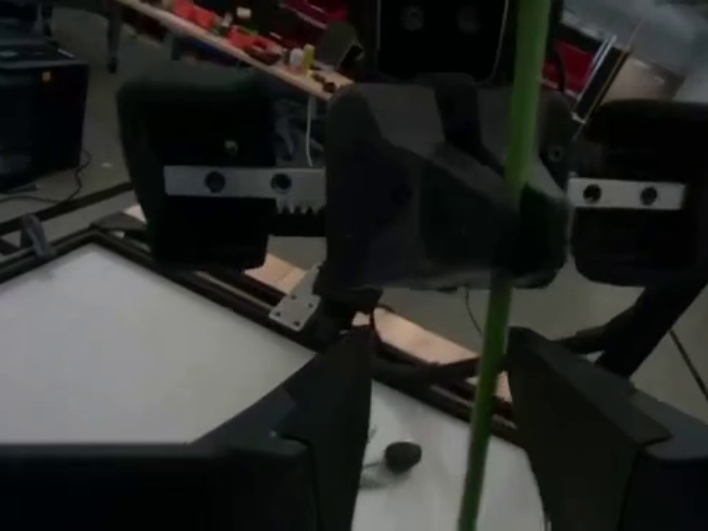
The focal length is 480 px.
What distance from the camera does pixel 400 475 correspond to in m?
0.556

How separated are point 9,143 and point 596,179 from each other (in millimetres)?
2591

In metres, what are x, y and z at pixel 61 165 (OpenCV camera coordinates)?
(-1.419, -0.486, 2.467)

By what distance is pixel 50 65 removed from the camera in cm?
217.8

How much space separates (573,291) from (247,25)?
2.912 meters

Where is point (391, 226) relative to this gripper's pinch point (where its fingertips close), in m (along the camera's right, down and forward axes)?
(-0.011, -0.030, 0.015)

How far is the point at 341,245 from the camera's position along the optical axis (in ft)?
0.449

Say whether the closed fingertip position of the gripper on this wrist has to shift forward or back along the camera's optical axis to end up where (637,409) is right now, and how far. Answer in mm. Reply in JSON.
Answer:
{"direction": "back", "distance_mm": 43}

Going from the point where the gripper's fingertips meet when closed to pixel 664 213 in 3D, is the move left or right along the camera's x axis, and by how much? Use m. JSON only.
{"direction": "right", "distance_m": 0.090}

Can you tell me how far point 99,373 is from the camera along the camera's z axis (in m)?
0.545

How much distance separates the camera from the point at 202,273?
2.423 ft

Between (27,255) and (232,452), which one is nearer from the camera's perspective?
(232,452)

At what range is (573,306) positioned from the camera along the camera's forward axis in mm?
3247

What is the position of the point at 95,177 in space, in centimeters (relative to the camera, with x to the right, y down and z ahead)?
(-130.6, -44.6, 255.3)

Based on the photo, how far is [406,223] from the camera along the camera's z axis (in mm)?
116

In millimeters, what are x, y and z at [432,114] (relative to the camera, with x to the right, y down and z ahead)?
(22, -42, 130)

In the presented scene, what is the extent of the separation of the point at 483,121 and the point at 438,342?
0.699m

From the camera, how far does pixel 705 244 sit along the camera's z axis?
0.507ft

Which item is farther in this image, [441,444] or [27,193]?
[27,193]

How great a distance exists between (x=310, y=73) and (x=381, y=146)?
292.8 centimetres

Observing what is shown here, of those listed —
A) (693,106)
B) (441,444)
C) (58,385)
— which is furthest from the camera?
(441,444)

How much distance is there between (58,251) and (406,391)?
1.679ft

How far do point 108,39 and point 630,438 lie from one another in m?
4.695

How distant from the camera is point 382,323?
787 mm

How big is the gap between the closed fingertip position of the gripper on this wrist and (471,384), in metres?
0.649

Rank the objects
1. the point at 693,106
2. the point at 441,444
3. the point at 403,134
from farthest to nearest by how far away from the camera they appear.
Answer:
the point at 441,444
the point at 693,106
the point at 403,134

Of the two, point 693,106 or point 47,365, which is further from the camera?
point 47,365
